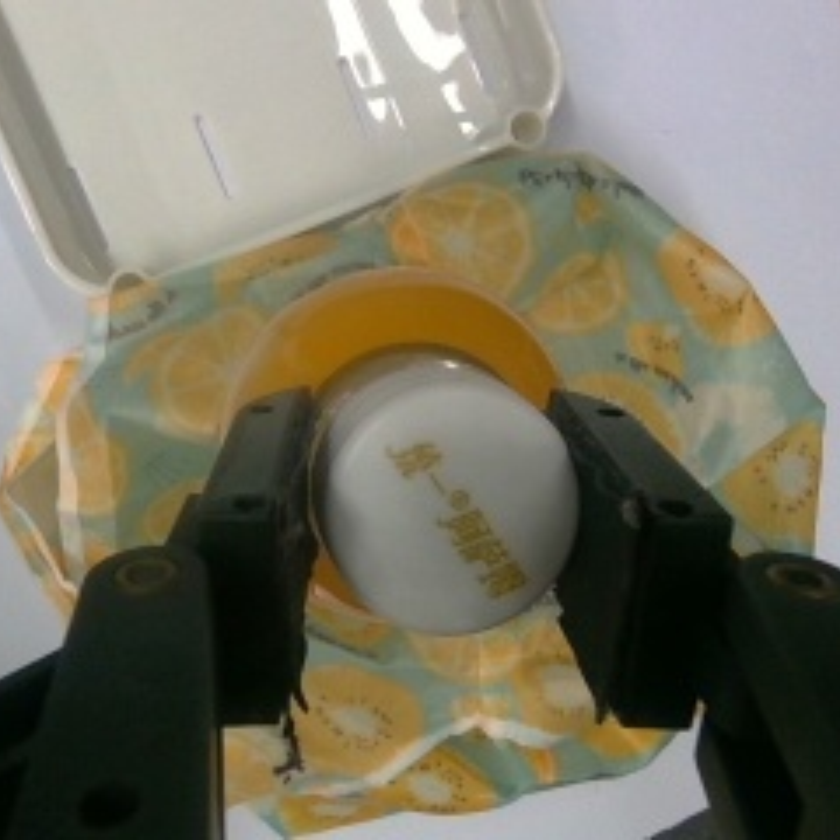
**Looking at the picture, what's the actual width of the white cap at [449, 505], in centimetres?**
3.1cm

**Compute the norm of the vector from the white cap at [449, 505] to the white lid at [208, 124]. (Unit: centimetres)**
26.1cm

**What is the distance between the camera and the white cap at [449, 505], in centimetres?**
8.8cm

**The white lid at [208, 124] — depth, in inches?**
12.0in

